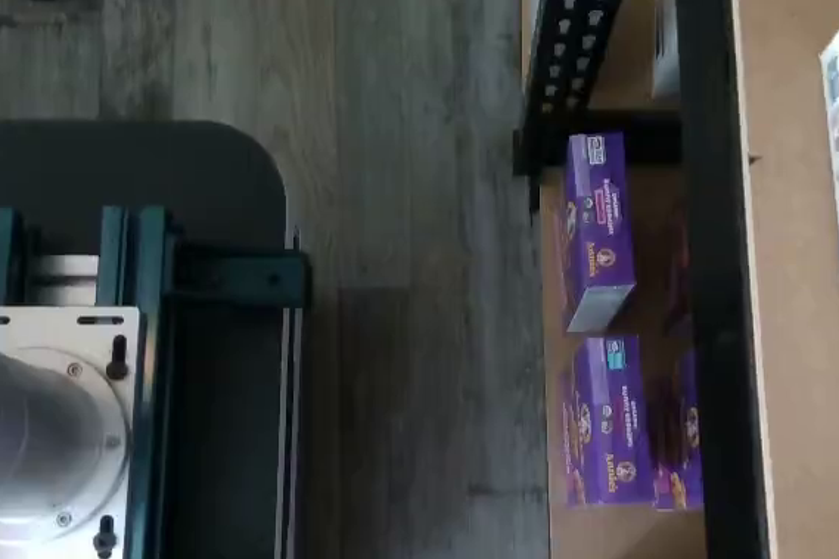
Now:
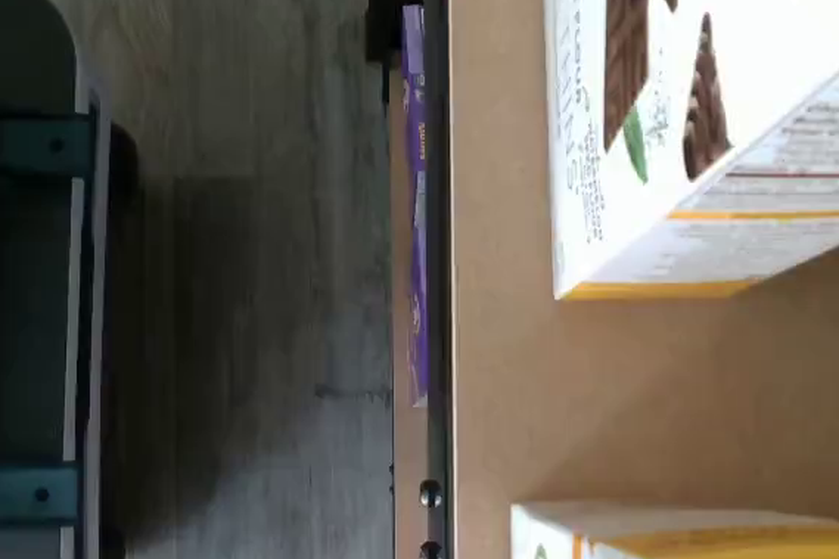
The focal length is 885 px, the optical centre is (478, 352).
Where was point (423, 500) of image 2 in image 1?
out of view
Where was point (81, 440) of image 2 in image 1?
[284, 546]
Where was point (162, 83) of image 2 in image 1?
[328, 202]
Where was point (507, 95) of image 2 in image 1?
[807, 285]
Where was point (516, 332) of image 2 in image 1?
[830, 505]
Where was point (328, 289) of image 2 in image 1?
[479, 391]
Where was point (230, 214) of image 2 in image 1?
[389, 322]
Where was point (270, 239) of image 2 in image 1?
[426, 344]
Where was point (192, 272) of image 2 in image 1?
[354, 376]
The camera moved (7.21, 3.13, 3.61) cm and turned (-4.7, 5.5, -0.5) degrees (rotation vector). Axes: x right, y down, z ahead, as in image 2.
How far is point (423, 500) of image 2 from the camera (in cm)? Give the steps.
In image 1: out of view, so can't triangulate
Estimated depth ≈ 30.2 cm
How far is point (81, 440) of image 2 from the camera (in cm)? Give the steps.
In image 1: (284, 546)
Lens distortion: small
With the camera's turn undone = (284, 546) rotated by (4.7, -5.5, 0.5) degrees = (195, 473)
Shift in x = 195 - 81 = 114 px
Pixels from centre = 195 - 478 = -283 px
Depth = (focal length × move right - pixels from centre × move ahead) / shift = (885 × 7.21 - (-283) × 3.61) / 114 = (6380.85 - (-1021.63)) / 114 = 7402.48 / 114 = 64.9 cm
